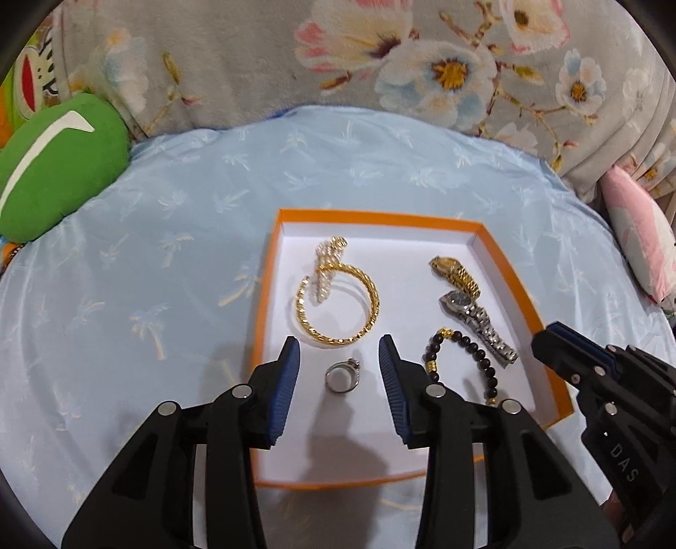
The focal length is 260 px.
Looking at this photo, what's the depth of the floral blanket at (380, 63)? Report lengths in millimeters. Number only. 315
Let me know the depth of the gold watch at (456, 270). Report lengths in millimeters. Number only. 213
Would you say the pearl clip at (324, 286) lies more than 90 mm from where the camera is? Yes.
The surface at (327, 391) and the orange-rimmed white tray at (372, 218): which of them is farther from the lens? orange-rimmed white tray at (372, 218)
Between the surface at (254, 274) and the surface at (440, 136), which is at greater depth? surface at (440, 136)
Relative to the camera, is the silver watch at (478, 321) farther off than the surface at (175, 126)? No.
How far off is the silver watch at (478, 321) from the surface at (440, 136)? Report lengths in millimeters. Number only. 331
